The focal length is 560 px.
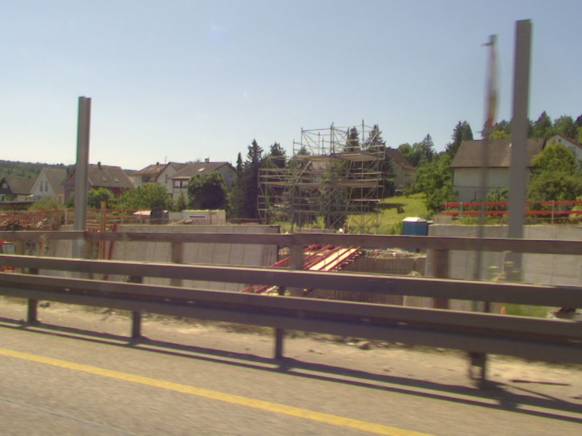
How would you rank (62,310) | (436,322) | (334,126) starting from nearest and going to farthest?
(62,310)
(436,322)
(334,126)

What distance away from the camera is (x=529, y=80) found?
8.92m

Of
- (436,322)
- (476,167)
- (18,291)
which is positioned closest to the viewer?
(18,291)

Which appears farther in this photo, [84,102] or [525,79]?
[84,102]

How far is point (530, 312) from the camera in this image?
18.6 feet

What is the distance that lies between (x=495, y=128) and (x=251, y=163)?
62409 mm

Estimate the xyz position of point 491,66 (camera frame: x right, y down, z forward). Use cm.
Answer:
(175, -129, 503)

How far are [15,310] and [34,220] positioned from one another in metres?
38.1

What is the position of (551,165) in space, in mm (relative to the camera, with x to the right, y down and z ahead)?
(28262, -5503, 63111)

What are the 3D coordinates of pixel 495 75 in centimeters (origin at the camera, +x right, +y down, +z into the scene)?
(174, -118, 493)

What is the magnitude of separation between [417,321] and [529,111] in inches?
686

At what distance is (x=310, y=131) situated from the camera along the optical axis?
43.1 meters

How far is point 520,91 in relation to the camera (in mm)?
8959

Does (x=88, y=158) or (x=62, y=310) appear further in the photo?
(x=88, y=158)

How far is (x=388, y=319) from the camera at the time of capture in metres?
30.7

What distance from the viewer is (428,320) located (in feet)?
79.4

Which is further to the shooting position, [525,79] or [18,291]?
[525,79]

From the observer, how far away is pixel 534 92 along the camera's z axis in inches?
360

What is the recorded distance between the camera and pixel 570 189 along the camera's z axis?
57680 mm

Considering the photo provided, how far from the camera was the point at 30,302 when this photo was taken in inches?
304

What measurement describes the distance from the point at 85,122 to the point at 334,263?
2171 cm

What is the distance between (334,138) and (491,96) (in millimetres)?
37336

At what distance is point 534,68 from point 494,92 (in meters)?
4.74
